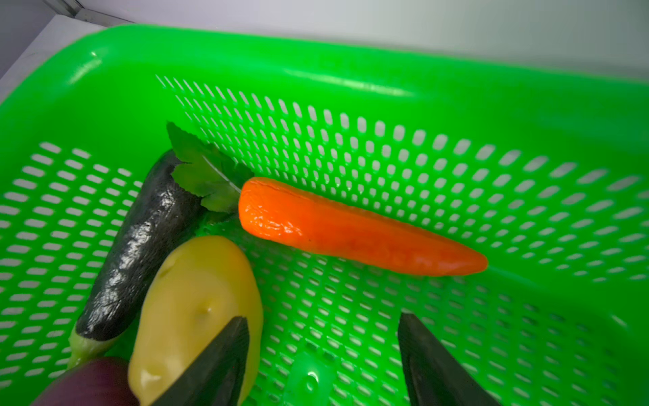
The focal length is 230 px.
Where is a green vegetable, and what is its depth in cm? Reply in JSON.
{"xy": [210, 176], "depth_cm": 15.1}
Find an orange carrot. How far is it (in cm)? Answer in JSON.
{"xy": [285, 215], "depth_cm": 13.6}
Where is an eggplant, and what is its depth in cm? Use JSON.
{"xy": [165, 213], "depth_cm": 15.1}
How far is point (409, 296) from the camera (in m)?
0.138
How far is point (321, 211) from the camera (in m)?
0.137
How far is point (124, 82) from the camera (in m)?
0.129
